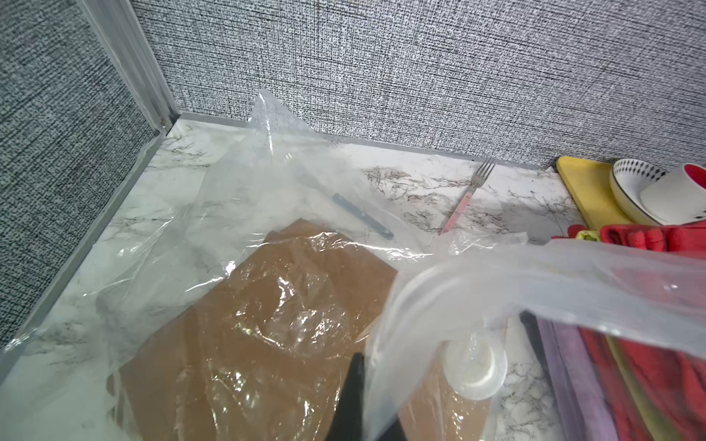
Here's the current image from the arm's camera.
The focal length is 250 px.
**Question:** Can you tell how far the surface at (596, 419) is from the camera? I need it in mm.
**Answer:** 240 mm

**Question:** the depth at the surface at (234, 124)? I need it in mm.
**Answer:** 464 mm

**Question:** Which is the far one, the surface at (520, 114) or the surface at (342, 28)?
**Answer:** the surface at (520, 114)

